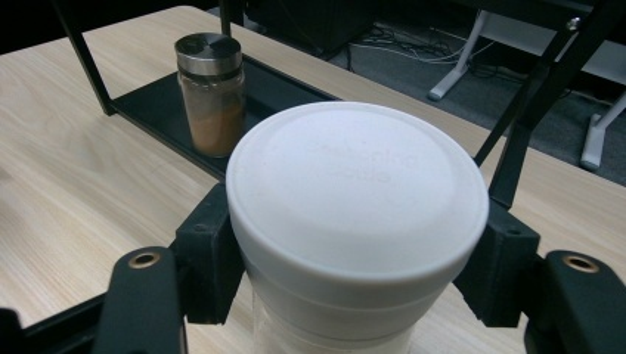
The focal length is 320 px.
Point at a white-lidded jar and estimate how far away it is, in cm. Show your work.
Position in the image: (358, 191)
Edge pixels: (234, 227), (483, 227)
Apparent size = 483 - 234 = 249 px
Real size ~ 5.2 cm
Depth = focal length * real size / apparent size = 320 * 5.2 / 249 = 6.7 cm
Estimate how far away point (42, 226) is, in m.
0.291
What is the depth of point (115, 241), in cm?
29.0
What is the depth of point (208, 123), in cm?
33.1
